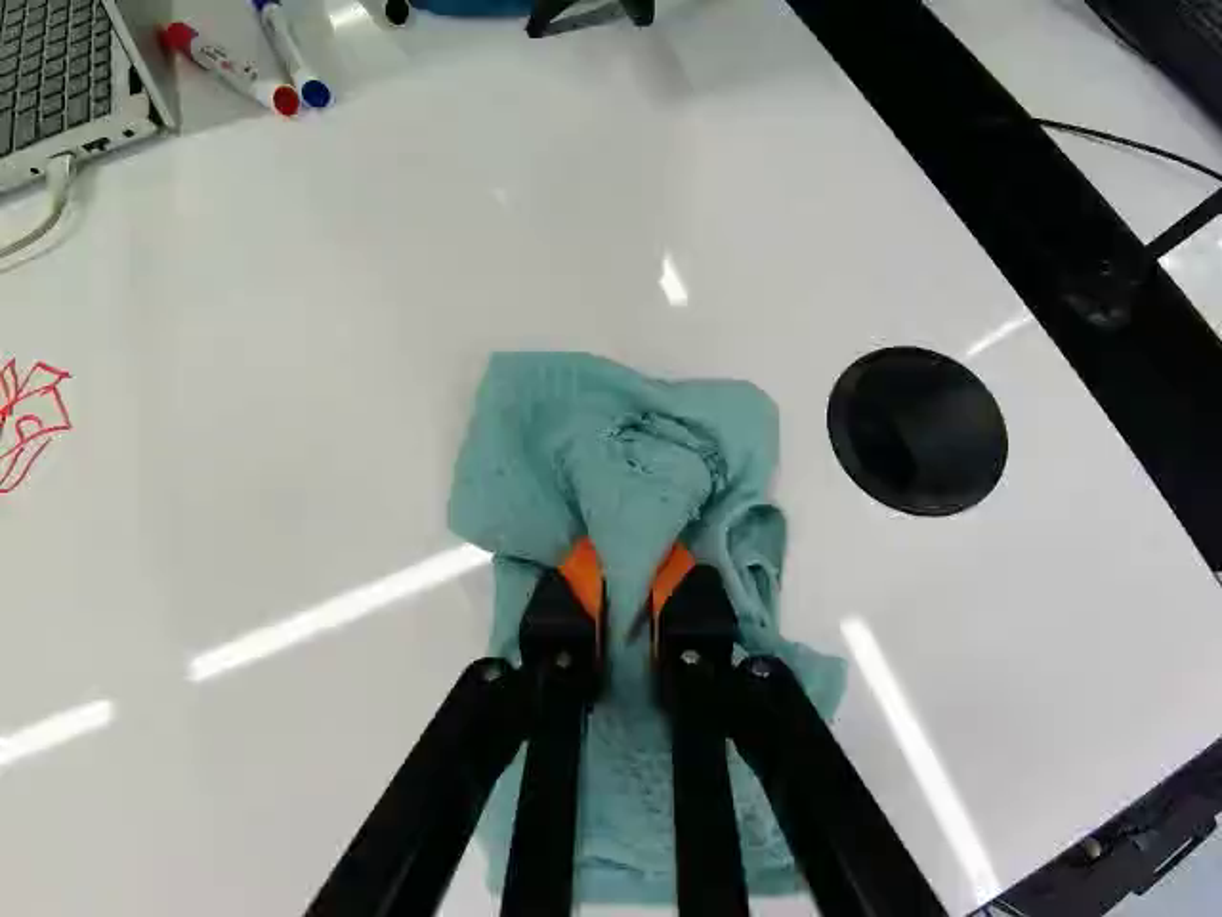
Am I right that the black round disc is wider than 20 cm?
No
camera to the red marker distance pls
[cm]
It's about 27.1 cm away.
